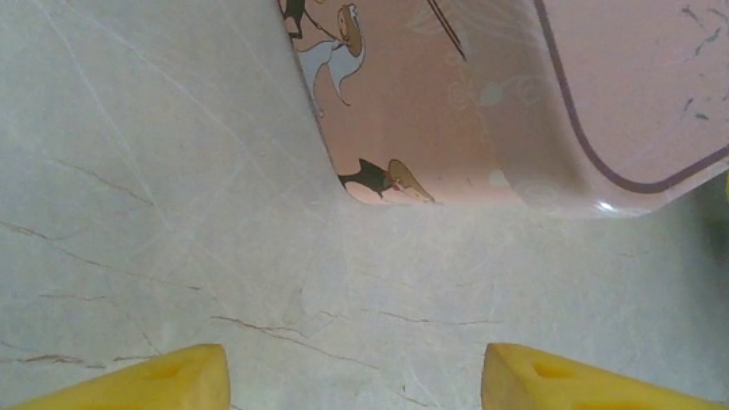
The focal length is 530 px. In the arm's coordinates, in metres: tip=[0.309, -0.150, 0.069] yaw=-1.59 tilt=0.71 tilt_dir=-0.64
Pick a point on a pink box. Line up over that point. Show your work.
Pink box: pixel (550, 27)
Where the gripper would land: (267, 327)
Gap right in the image ≈ 0.011 m
Gap up in the image ≈ 0.052 m
Image right, in the arm's axes = (cos(yaw), sin(yaw)) = (cos(-1.59), sin(-1.59)) = (-0.019, -1.000)
Image up, in the arm's axes = (-sin(yaw), cos(yaw)) = (1.000, -0.019)
Move = gap right * image right + gap up * image up = 0.011 * (-0.019, -1.000) + 0.052 * (1.000, -0.019) = (0.052, -0.012) m
Goal = tip + move = (0.309, -0.150) + (0.052, -0.012) = (0.361, -0.162) m
Length of the move = sqrt(0.052^2 + (-0.012)^2) = 0.053 m
Lined up already (within 0.02 m)? 0.053 >= 0.02, so no
